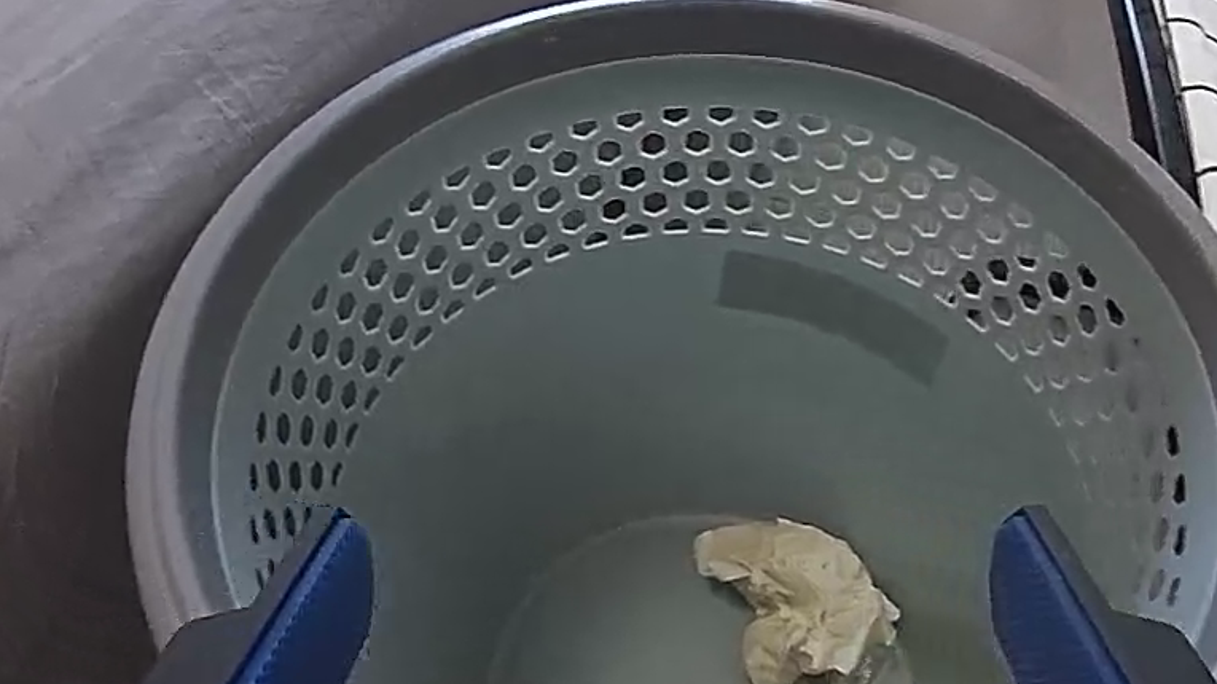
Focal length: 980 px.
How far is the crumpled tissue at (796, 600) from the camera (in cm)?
42.3
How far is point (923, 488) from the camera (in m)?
0.37
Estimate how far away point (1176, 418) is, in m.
0.23
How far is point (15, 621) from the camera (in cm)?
19.6
